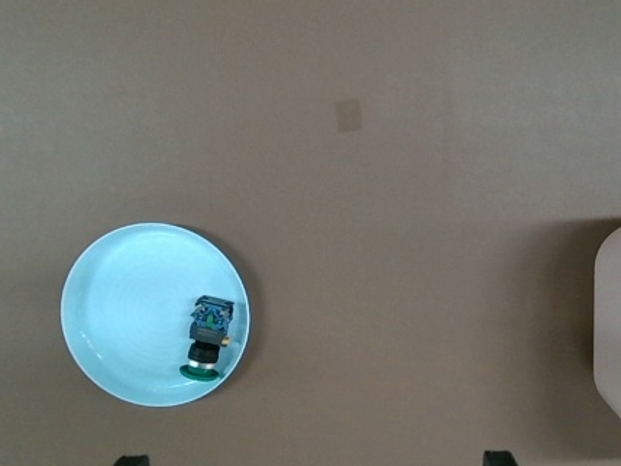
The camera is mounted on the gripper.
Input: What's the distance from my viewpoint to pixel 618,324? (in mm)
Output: approx. 444mm
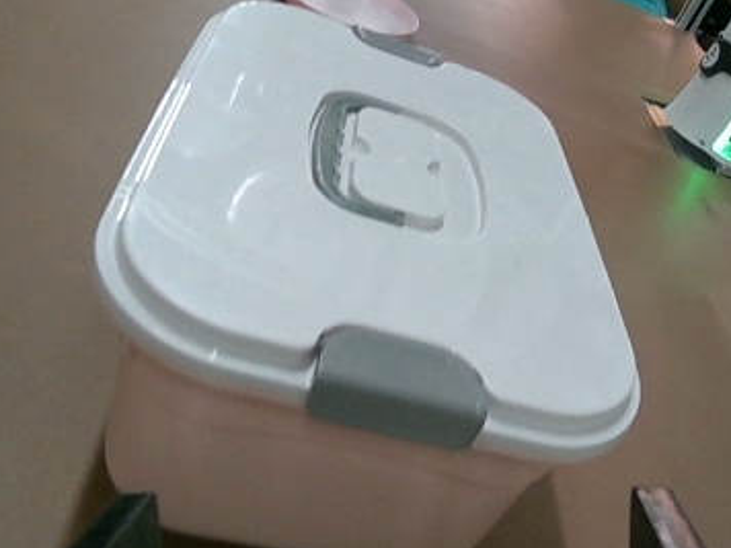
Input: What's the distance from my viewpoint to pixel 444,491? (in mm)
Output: approx. 335mm
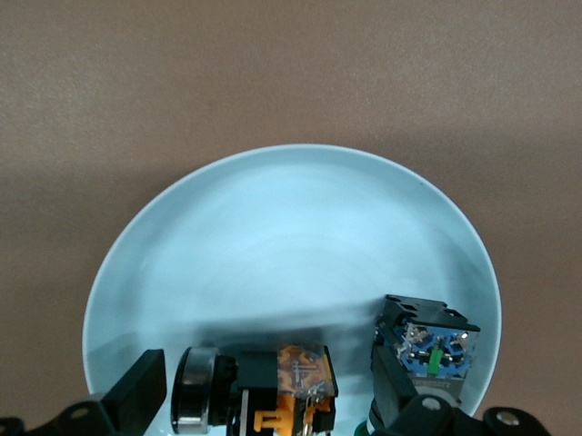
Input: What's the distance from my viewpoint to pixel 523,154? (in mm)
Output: approx. 166mm
